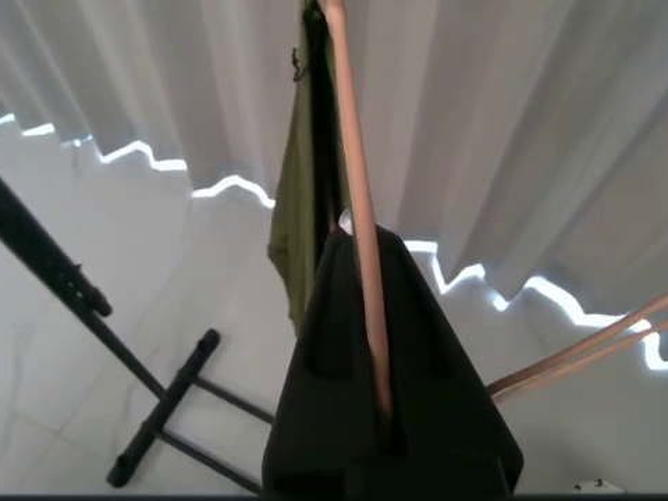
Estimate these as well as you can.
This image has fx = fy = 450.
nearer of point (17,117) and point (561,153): point (561,153)
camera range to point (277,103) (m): 1.102
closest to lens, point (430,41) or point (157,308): point (430,41)
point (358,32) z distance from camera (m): 0.845
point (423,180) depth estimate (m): 1.116
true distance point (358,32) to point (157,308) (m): 0.857
